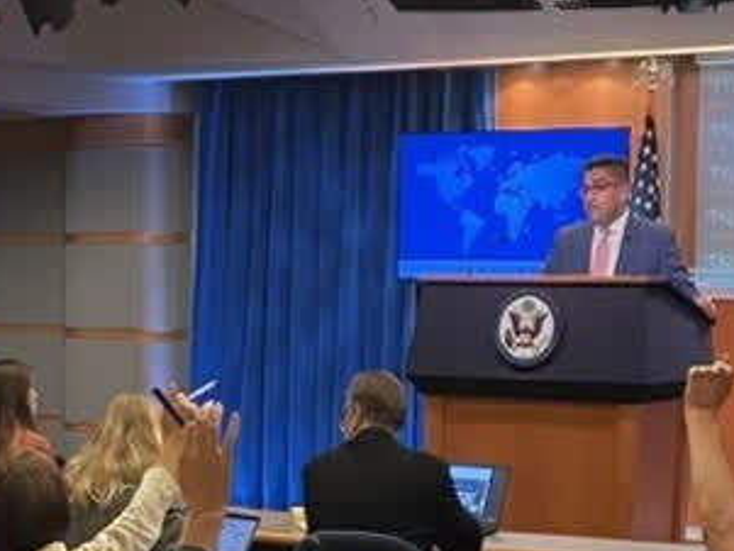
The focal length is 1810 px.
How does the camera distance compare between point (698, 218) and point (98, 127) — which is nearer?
point (698, 218)

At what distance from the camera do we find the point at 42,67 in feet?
36.1

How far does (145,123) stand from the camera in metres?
11.8

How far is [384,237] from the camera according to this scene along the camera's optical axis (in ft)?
36.8

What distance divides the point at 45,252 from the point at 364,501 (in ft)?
22.5

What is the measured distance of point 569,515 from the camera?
7.41 meters

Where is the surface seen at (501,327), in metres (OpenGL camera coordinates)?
(0.55, -0.22, -7.62)

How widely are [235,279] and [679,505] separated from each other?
454 cm

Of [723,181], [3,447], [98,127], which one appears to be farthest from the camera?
[98,127]

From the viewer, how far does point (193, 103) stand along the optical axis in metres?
11.9

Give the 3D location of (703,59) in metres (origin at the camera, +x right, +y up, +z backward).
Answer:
(1.81, 1.17, -10.13)

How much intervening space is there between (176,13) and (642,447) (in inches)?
194

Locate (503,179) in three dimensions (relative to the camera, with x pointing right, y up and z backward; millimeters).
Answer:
(765, 546, -10429)

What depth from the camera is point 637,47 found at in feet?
33.0

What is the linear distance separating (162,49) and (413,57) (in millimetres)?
1567

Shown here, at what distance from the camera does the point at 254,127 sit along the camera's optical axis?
1169cm

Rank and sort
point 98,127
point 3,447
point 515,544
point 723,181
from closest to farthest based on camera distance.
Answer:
1. point 3,447
2. point 515,544
3. point 723,181
4. point 98,127

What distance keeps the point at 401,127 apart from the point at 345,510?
17.6ft

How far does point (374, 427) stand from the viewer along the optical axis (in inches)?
239

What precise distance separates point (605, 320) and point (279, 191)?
177 inches

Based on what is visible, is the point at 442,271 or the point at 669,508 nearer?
the point at 669,508

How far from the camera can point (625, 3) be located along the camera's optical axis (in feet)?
32.7

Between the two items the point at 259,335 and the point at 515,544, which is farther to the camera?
the point at 259,335
